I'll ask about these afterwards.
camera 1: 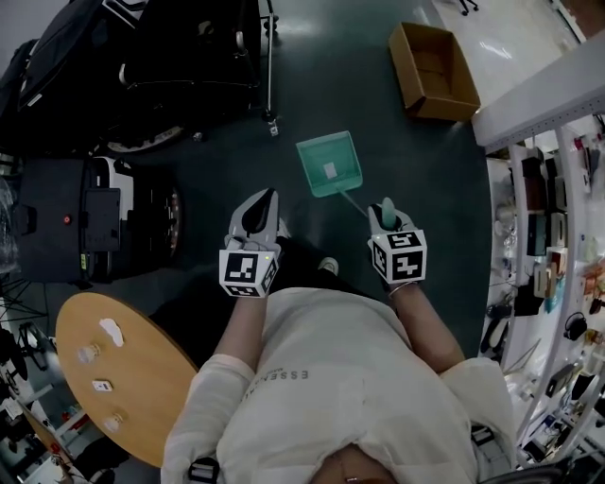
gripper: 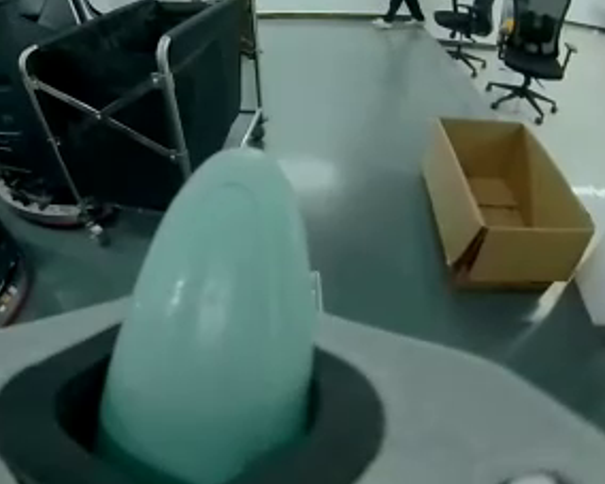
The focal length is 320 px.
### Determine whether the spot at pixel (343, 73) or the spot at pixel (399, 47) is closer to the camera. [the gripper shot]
the spot at pixel (343, 73)

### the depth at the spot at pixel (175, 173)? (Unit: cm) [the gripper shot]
85 cm

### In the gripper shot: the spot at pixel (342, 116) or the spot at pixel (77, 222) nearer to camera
the spot at pixel (77, 222)

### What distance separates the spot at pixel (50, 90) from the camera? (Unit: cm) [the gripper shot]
63 cm

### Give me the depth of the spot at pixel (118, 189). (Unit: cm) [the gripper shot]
94 cm

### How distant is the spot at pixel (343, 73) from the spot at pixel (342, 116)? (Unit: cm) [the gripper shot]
66 cm

